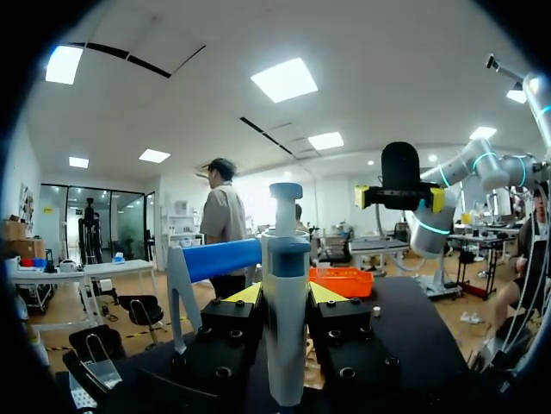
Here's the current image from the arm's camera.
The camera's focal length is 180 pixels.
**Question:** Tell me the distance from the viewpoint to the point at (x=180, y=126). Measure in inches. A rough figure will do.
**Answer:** 89 in.

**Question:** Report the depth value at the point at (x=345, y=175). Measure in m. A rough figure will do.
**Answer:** 5.26 m.

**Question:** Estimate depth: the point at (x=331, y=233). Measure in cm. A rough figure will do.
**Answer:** 473 cm.

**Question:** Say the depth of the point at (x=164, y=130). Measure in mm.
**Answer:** 2230 mm.

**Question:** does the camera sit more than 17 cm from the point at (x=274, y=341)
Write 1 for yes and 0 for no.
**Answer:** 0

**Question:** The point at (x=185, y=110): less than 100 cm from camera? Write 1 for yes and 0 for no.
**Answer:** 0

